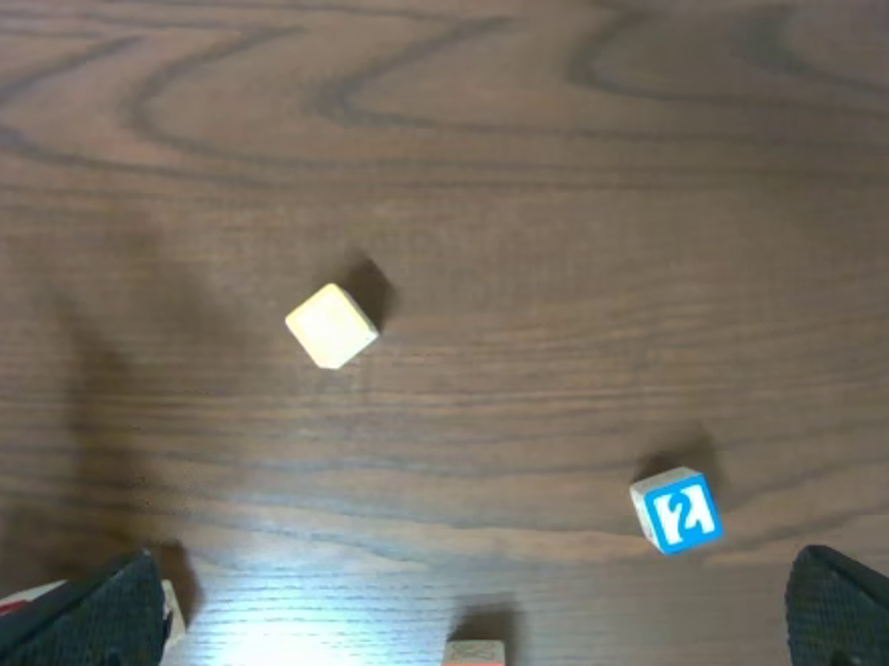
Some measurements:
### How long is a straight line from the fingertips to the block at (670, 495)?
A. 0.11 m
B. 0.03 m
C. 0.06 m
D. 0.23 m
D. 0.23 m

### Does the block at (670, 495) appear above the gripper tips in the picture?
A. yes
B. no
A. yes

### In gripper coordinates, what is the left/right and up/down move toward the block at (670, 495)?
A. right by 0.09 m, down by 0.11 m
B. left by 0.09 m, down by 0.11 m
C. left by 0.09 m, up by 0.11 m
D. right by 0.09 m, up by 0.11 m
A. right by 0.09 m, down by 0.11 m

